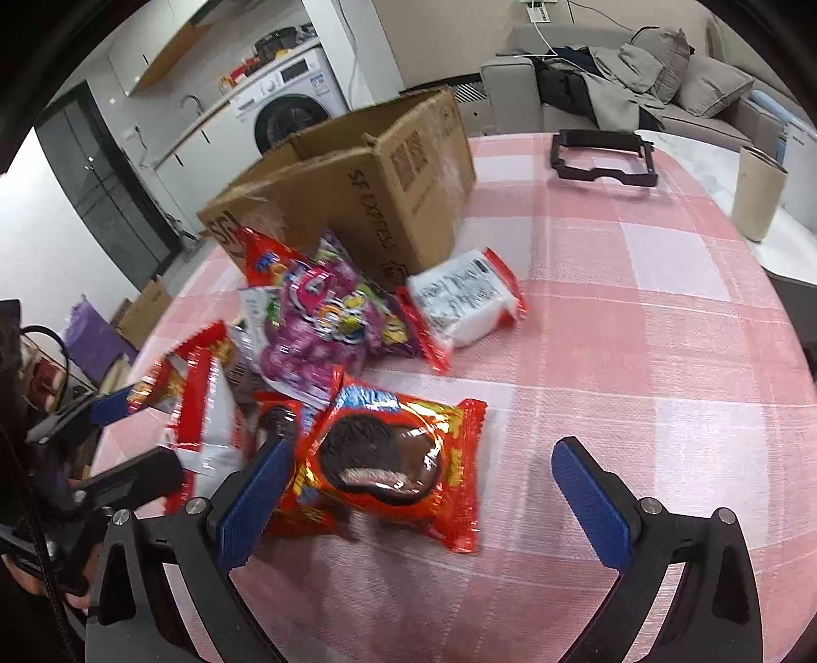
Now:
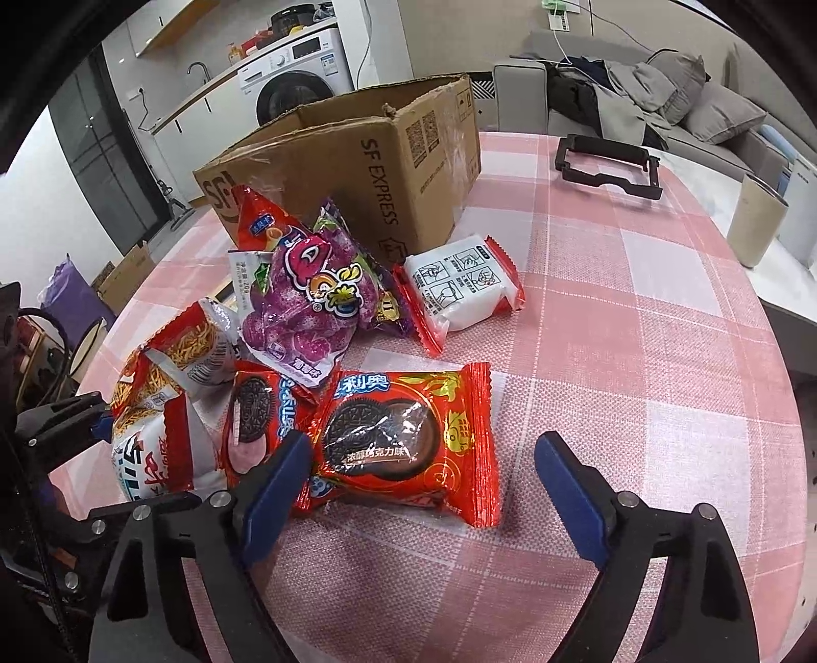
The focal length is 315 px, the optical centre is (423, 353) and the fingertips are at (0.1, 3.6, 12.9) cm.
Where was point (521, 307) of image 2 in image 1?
[524, 317]
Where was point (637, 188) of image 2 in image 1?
[632, 178]
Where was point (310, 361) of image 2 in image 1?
[325, 387]
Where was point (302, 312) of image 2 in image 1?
[312, 343]
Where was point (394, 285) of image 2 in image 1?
[398, 308]
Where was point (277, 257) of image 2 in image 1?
[284, 292]
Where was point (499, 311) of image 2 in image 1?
[502, 323]
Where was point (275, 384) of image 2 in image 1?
[298, 412]
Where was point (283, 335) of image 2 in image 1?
[297, 365]
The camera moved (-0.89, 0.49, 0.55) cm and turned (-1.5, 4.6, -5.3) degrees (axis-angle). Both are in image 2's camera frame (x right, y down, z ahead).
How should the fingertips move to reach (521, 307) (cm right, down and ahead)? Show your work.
Match in image 1: (524, 317)
Lens distortion: small
Without the rotation = (524, 317) rotated by (1.5, -4.6, 5.3) degrees = (500, 318)
Disparity in x = 500 - 521 = -21 px
Pixels from centre = 500 - 423 = 77 px
Depth = (focal length * move right - pixels from centre * move ahead) / disparity = (315 * (-0.89) - 77 * 0.55) / (-21) = (-280.35 - 42.35) / (-21) = -322.7 / (-21) = 15.4 cm
Right of the camera: about 5.0 cm
Down from the camera: about -2.3 cm
Offset = (right, down, depth) - fingertips = (5.0, -2.3, 15.4) - (0.1, 3.6, 12.9) = (4.9, -5.9, 2.5) cm
Between the fingers? no
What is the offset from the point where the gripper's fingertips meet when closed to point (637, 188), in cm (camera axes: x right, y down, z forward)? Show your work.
Match in image 1: (632, 178)
Lens distortion: too large to triangulate
Estimated depth: about 19.2 cm
Right of the camera: about 18.0 cm
Down from the camera: about -13.9 cm
Offset = (right, down, depth) - fingertips = (18.0, -13.9, 19.2) - (0.1, 3.6, 12.9) = (17.9, -17.5, 6.3) cm
Between the fingers? no
